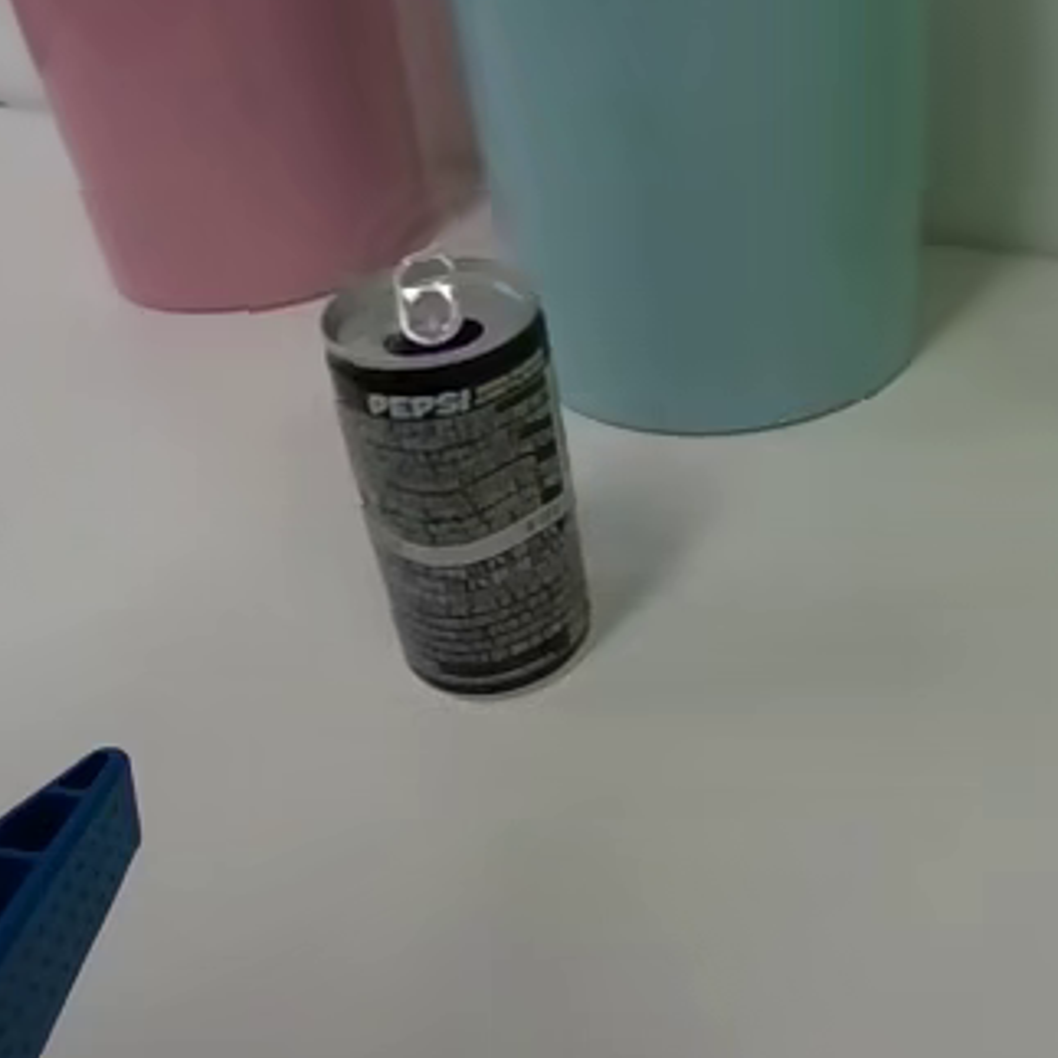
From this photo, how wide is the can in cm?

5

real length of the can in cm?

11

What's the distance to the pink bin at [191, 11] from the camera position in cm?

48

